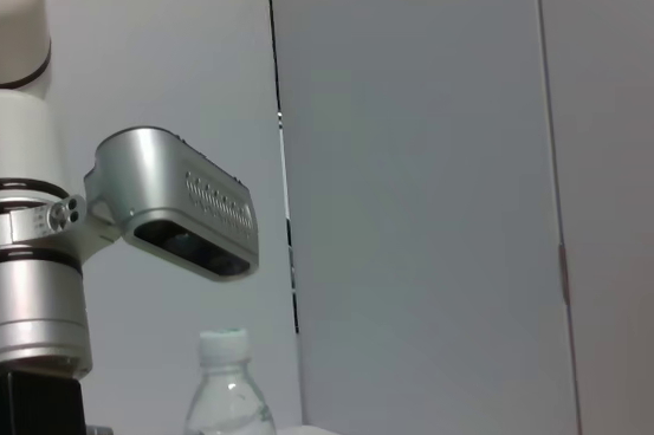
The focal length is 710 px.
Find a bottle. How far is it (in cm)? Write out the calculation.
Pixel: (232, 428)
Edges: (186, 416), (269, 413)
Span in pixels = √((269 - 186)² + (416 - 413)²) = 83 px
Actual span ≈ 5.1 cm
Depth = focal length × actual span / span in pixels = 710 × 5.1 / 83 = 43.6 cm
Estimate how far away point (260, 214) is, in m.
0.908
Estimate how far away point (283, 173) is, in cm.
92.6
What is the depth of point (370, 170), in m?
0.778
